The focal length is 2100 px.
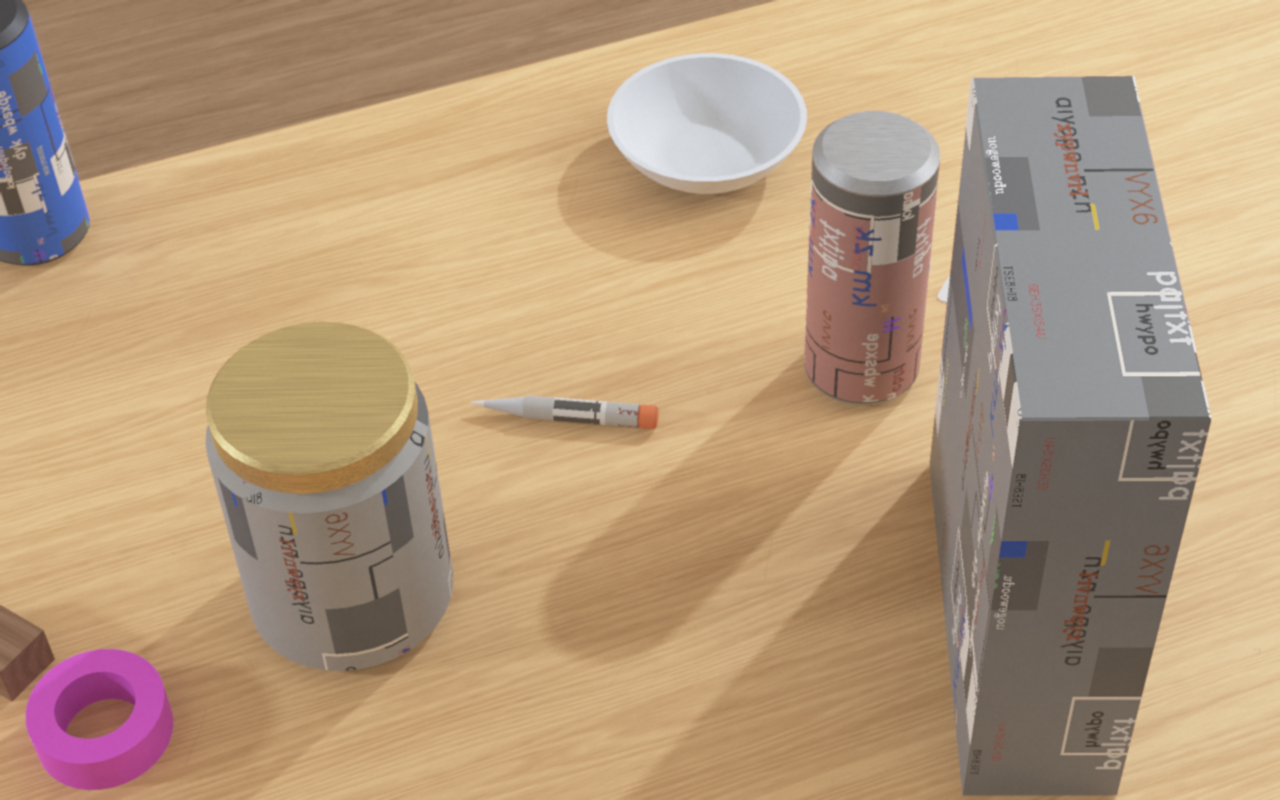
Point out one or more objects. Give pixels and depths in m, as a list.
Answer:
- jar (330, 494): 0.780 m

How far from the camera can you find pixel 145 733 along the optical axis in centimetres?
81.9

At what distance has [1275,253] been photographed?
39.80 inches

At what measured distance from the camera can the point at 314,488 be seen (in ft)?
2.541

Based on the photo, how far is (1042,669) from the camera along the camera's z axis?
2.455 ft

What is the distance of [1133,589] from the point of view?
2.341ft

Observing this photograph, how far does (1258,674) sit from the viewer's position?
84.5 cm

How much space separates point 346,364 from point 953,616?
26.0 centimetres

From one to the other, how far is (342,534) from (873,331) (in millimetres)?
258

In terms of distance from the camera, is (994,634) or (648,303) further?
(648,303)

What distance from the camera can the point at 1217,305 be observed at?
0.988 m

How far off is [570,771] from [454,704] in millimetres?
58

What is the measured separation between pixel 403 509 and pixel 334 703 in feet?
0.325

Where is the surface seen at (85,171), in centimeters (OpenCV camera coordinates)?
(-65.7, -27.1, 248.5)

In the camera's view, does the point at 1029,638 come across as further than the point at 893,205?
No

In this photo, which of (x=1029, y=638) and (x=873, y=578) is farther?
(x=873, y=578)

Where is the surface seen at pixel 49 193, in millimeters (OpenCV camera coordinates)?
(-282, -99, 1003)

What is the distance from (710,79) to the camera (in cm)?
108.5
